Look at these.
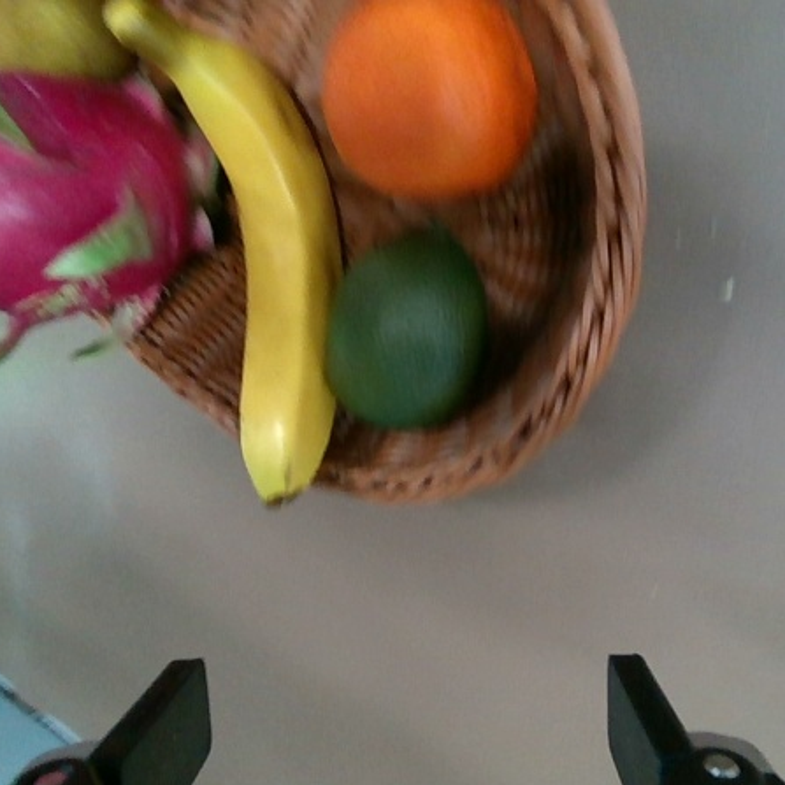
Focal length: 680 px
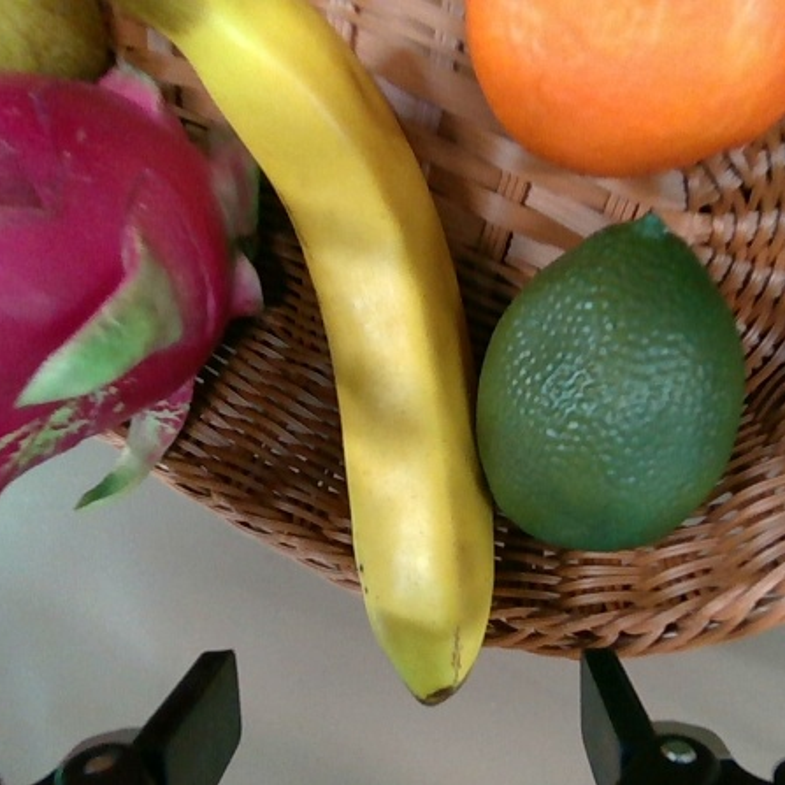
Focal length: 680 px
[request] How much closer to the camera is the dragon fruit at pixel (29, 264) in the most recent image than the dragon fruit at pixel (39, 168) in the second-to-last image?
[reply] 10.0 centimetres
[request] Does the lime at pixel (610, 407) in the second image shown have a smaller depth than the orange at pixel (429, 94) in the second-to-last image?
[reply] Yes
